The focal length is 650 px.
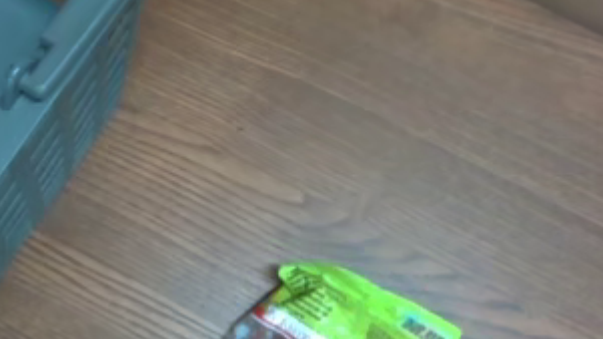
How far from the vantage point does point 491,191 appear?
560 millimetres

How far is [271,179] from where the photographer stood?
52.0cm

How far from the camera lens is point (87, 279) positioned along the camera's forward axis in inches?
18.21

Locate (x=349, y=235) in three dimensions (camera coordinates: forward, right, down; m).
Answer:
(0.521, 0.035, 0.052)

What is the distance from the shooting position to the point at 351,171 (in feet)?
1.763

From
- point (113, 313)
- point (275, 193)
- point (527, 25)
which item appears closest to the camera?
point (113, 313)

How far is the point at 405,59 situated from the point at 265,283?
0.744ft

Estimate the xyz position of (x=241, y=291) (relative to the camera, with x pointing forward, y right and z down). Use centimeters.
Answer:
(48.8, -4.6, 9.2)

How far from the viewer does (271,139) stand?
530 mm

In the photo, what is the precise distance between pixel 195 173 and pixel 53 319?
156mm

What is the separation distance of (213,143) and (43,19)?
16.8 cm

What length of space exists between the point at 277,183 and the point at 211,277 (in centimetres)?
9.2

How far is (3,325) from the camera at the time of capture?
0.438 m

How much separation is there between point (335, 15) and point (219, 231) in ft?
0.703

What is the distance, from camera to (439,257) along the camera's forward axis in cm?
53.3

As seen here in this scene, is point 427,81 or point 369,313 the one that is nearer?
point 369,313

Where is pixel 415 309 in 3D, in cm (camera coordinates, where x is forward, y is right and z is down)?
(50.0, 8.2, 10.5)

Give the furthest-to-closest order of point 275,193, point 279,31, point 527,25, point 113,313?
point 527,25 > point 279,31 > point 275,193 > point 113,313

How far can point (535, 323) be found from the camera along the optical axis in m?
0.535

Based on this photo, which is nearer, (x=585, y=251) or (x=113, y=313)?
(x=113, y=313)

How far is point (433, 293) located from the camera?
52.3 centimetres

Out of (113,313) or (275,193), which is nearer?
(113,313)

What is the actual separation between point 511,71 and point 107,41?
39.7 cm
